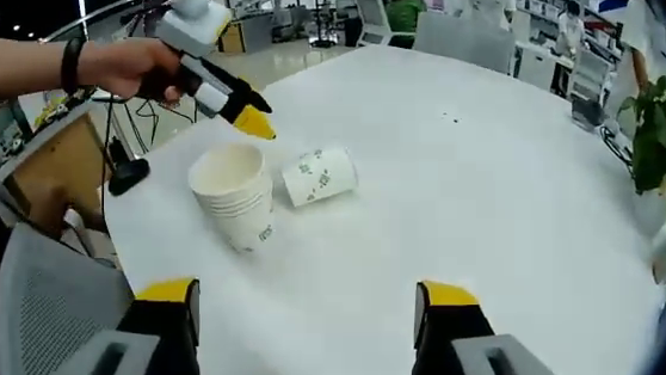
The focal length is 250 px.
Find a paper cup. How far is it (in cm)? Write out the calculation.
Location: (324, 172)
Opposite edges: (286, 184), (352, 164)
Size in pixels = √((352 − 286)² + (184 − 164)²) = 69 px
Physical size ≈ 8.1 cm
Depth = focal length × physical size / size in pixels = 250 × 8.1 / 69 = 29.3 cm
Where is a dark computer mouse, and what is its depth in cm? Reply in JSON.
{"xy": [133, 171], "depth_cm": 39.8}
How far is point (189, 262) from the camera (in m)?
0.264
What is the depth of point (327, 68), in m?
0.780
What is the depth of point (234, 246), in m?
0.263
